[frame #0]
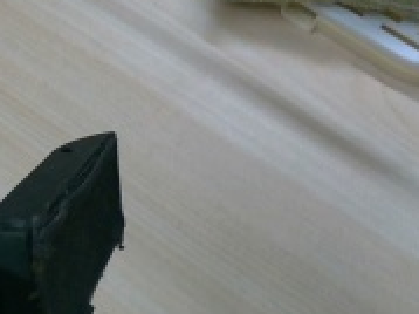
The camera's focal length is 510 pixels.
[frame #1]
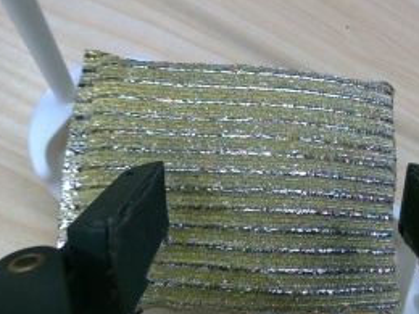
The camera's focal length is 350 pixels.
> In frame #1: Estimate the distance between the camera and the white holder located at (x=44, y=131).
0.129 m.
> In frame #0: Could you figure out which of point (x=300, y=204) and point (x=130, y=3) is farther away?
Point (x=130, y=3).
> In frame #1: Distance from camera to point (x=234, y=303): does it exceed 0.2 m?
No.
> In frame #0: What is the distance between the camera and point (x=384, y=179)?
0.213 m.
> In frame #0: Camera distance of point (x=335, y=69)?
0.235 m.
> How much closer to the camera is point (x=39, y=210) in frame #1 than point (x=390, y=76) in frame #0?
0.084 m.
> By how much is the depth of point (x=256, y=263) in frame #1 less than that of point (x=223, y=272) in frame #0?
0.097 m.
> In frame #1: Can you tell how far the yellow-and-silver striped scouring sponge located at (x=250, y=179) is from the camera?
0.115 m.
